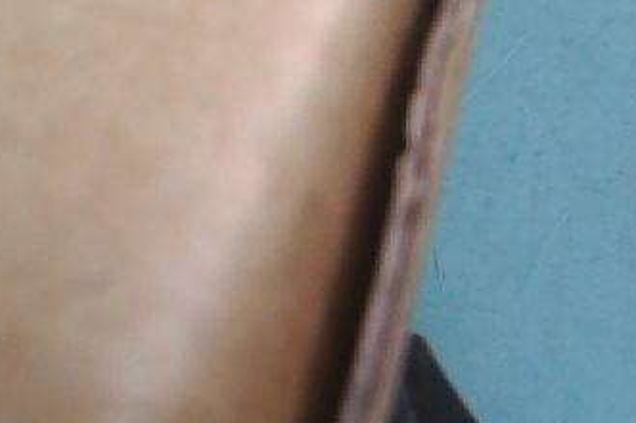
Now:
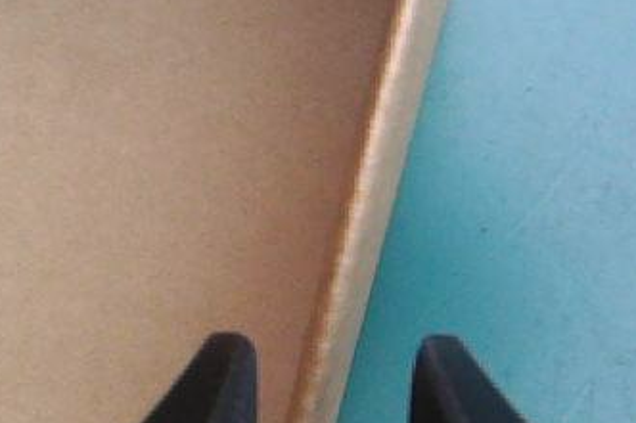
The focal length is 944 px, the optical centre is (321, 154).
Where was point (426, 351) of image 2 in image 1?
on the gripper
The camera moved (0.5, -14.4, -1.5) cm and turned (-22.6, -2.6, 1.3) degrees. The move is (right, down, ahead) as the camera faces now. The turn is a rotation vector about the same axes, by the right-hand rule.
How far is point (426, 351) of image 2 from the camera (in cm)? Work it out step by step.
Match in image 1: it moves with the camera, so can't triangulate
Depth by eye ≈ 11.3 cm
